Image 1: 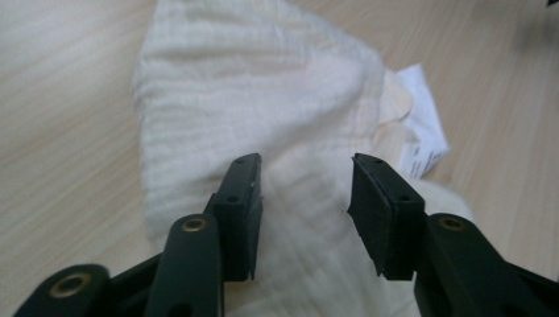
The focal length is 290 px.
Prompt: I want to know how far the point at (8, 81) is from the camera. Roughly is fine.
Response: Approximately 147 mm.

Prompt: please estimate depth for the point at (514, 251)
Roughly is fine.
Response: Approximately 153 mm.

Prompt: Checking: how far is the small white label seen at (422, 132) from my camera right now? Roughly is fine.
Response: 169 mm, roughly.

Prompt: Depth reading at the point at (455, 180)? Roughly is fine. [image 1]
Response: Maybe 168 mm.

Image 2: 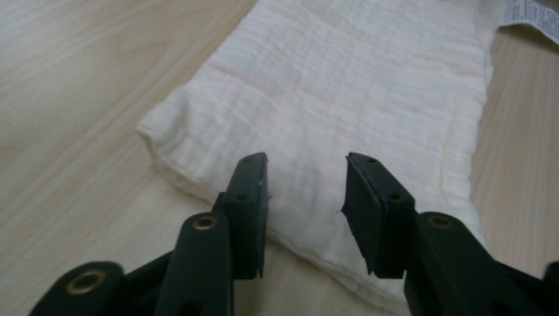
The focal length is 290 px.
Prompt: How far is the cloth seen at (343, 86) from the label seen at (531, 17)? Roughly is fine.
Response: Best guess: 195 mm.

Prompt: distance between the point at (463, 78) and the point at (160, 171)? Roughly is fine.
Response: 183 mm or so.

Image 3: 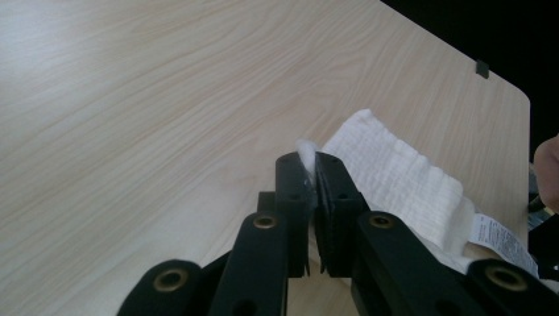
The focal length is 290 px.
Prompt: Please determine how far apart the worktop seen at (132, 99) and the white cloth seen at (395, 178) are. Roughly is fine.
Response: Approximately 240 mm.

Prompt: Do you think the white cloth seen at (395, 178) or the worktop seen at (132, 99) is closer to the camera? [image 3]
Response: Going with the worktop.

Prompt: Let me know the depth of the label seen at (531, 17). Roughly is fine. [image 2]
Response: Its depth is about 227 mm.

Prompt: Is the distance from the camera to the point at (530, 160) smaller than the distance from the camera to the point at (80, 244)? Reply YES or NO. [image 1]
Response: NO

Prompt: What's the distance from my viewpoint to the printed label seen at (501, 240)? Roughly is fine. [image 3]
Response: I'd estimate 254 mm.

